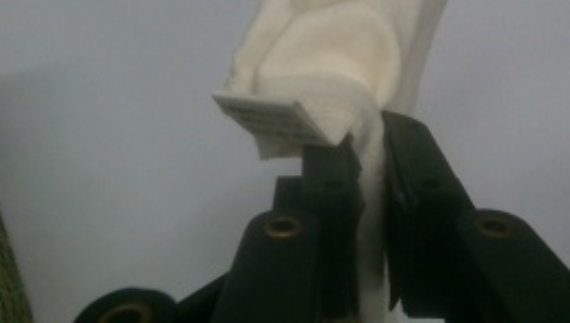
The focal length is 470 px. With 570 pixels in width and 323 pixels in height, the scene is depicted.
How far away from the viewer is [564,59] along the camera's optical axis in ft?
1.30

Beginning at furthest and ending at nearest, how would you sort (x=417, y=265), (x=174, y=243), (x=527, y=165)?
1. (x=527, y=165)
2. (x=174, y=243)
3. (x=417, y=265)

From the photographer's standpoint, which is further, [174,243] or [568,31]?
[568,31]

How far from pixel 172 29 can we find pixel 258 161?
114 millimetres

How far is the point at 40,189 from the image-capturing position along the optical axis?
1.014 feet

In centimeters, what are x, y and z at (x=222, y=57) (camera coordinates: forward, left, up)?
(34.2, 4.5, 7.6)

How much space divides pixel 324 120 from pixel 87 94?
0.27 metres

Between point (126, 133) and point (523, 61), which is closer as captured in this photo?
point (126, 133)

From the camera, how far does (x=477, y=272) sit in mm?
62

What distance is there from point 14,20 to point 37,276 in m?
0.17

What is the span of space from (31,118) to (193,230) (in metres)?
0.13

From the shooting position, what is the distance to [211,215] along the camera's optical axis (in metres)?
0.33

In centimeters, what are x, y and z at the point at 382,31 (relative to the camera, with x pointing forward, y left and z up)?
(11.7, -2.5, 3.3)

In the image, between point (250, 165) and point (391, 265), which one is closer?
point (391, 265)

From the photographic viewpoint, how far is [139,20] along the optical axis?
0.34 m

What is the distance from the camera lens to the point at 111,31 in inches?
13.00

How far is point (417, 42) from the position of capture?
13.1 cm

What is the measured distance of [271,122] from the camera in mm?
96

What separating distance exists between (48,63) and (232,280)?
309mm

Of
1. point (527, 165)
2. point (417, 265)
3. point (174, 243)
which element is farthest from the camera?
point (527, 165)

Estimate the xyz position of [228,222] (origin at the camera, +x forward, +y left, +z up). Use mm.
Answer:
(327, 38, -41)

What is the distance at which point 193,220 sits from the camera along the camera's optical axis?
1.061 ft

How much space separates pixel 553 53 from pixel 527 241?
40.3 centimetres
